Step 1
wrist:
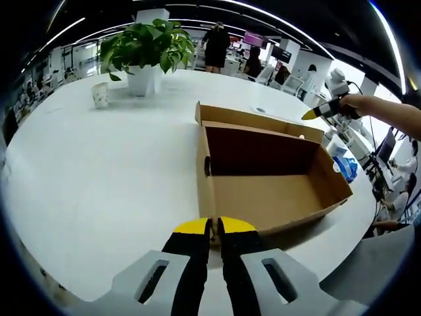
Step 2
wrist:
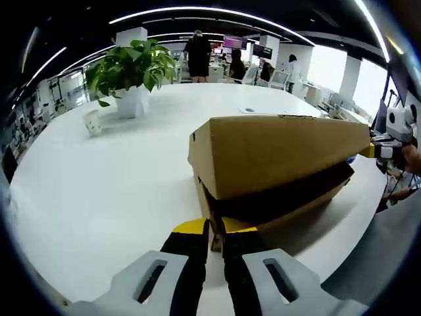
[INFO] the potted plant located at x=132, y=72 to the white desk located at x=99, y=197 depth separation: 12.3cm
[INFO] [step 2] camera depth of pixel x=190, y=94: 69.4cm
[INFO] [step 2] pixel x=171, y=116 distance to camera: 47.0cm
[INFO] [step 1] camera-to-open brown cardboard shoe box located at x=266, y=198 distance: 23.1cm
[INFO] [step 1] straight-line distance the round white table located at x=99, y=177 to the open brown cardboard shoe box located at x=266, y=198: 31.7cm
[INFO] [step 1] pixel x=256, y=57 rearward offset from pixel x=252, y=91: 141.2cm
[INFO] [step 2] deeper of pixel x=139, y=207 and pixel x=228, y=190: pixel x=139, y=207
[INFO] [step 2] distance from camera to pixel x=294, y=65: 247.5cm
